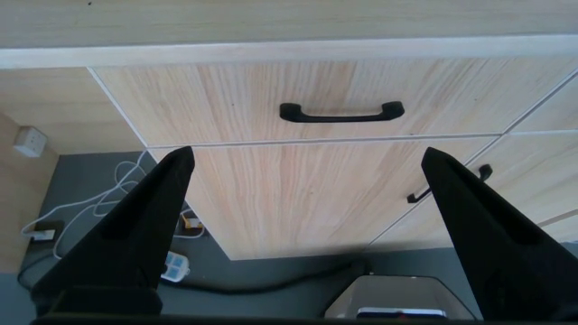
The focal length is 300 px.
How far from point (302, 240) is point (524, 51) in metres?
0.61

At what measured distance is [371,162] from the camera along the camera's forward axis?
41.9 cm

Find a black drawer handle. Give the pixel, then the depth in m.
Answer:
(341, 116), 0.296 m

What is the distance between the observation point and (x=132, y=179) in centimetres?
106.0

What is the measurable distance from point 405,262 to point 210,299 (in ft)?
2.10

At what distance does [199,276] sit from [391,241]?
59.8 cm

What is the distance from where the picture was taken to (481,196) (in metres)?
0.10

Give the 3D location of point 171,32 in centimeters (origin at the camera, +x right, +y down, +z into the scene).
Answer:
(-9.3, -10.6, 23.2)

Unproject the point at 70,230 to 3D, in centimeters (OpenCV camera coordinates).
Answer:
(-71.7, 20.4, 96.9)

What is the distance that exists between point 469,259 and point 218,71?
0.730 feet

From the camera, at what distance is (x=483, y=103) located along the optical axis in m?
0.32

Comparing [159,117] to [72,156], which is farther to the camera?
[72,156]

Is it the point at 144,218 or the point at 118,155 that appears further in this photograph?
the point at 118,155

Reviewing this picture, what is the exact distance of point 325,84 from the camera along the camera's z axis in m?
0.27

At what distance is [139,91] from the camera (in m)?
0.26

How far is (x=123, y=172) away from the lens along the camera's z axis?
3.479ft

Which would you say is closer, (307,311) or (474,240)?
(474,240)

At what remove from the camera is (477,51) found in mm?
254
